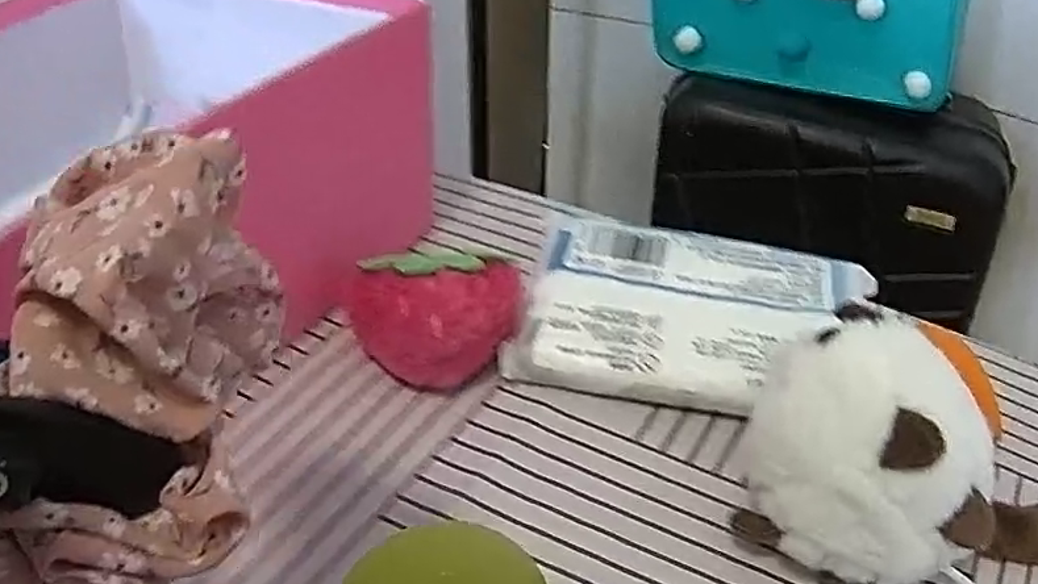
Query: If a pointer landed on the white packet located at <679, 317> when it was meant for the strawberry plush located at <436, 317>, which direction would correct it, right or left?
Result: left
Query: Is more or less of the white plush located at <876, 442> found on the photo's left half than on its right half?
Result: less
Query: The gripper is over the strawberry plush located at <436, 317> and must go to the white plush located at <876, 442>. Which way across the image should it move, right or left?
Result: right
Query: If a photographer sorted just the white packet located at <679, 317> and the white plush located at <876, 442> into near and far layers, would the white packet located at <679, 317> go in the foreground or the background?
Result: the background
